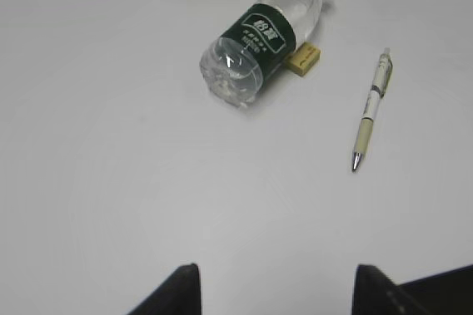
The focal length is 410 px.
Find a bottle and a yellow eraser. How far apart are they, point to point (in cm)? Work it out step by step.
Bottle: pixel (239, 61), depth ≈ 36.0 cm
Yellow eraser: pixel (301, 61), depth ≈ 40.8 cm
Gap across the image ≈ 6.0 cm
Depth gap = 40.8 − 36.0 = 4.8 cm
Straight-line distance = √(gap across the image² + depth gap²) = √(6.0² + 4.8²) = 7.7 cm
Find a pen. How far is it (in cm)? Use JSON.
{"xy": [384, 71], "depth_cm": 40.5}
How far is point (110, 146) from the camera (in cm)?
37.8
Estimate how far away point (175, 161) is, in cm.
37.1
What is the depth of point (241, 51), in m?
0.358
